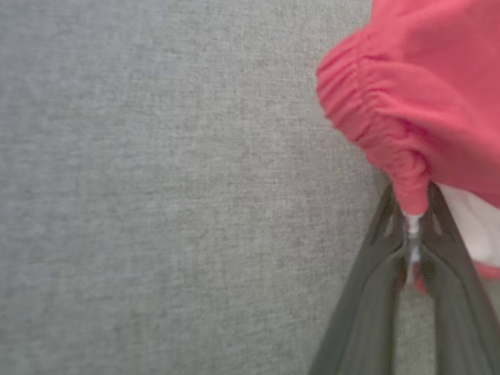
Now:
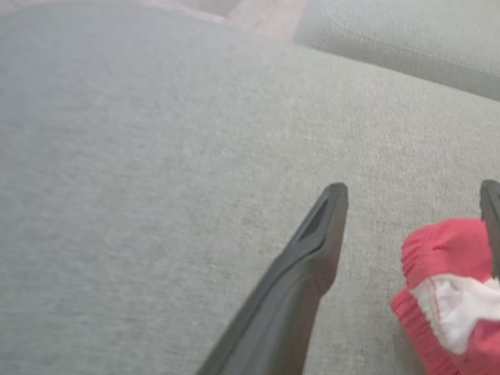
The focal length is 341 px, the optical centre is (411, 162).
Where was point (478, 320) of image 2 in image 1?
moved
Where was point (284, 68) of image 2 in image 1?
out of view
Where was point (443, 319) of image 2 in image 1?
moved
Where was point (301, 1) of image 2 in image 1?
out of view
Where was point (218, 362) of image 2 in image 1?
on the gripper
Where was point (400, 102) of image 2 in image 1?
out of view
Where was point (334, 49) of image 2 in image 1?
out of view
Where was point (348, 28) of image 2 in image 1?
out of view
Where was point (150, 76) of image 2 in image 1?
out of view
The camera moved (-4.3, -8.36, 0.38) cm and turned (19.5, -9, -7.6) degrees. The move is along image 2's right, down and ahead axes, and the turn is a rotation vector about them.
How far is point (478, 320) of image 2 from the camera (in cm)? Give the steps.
Match in image 1: it moved, so can't triangulate
Depth by eye ≈ 10.1 cm
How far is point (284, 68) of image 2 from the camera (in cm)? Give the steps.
Match in image 1: out of view, so can't triangulate
Depth by eye ≈ 28.0 cm
